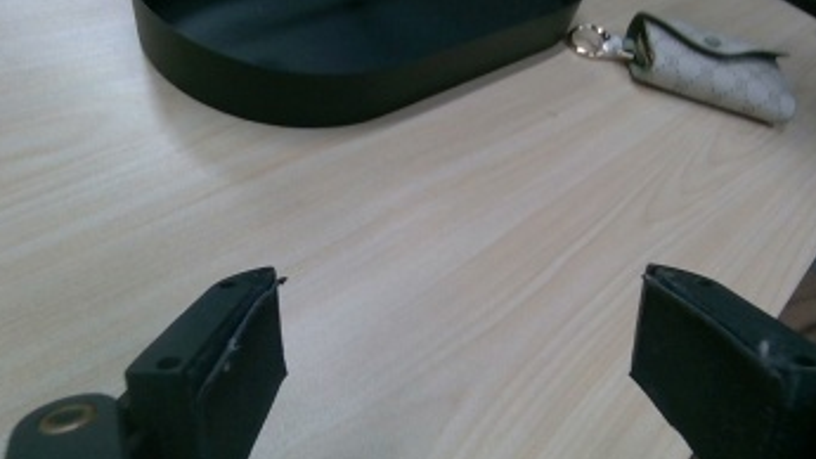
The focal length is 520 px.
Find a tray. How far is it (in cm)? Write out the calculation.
Location: (296, 53)
Edge pixels: (145, 54), (530, 54)
Size in the image = 530 - 145 = 385 px
Actual size: about 21.3 cm
Distance from the camera = focal length * actual size / size in the image = 520 * 21.3 / 385 = 28.8 cm
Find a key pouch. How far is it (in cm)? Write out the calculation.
Location: (696, 62)
Edge pixels: (626, 42), (791, 93)
Size in the image = sqrt((791 - 626)^2 + (93 - 42)^2) = 173 px
Actual size: about 11.0 cm
Distance from the camera = focal length * actual size / size in the image = 520 * 11.0 / 173 = 33.1 cm
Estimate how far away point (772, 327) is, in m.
0.074
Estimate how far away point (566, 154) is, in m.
0.269
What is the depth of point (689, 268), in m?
0.240
